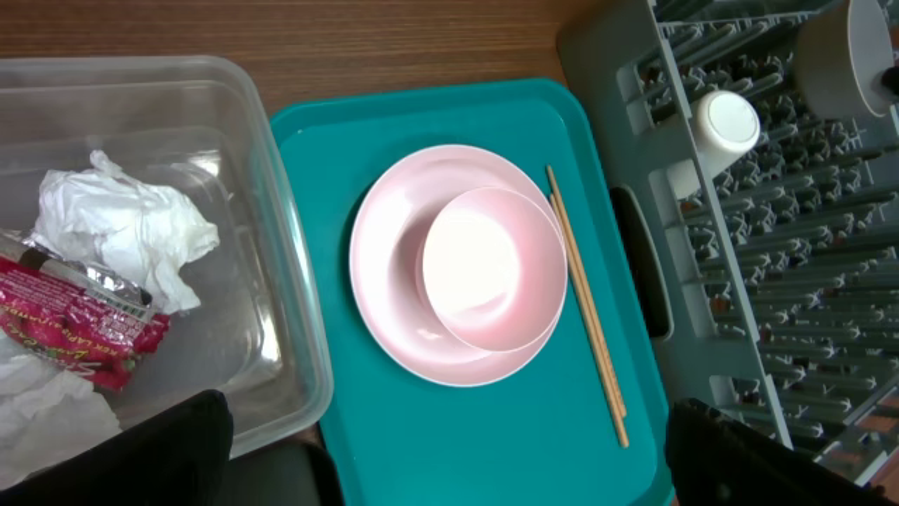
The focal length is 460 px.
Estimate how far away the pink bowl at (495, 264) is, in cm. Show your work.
Physical size: about 12.2 cm
Opposite edges: (494, 189), (494, 350)
Apparent size = 350 - 189 = 161 px
Depth = focal length * physical size / apparent size = 460 * 12.2 / 161 = 34.9 cm
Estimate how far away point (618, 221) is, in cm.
43.9
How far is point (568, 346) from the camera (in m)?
0.41
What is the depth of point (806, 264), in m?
0.54
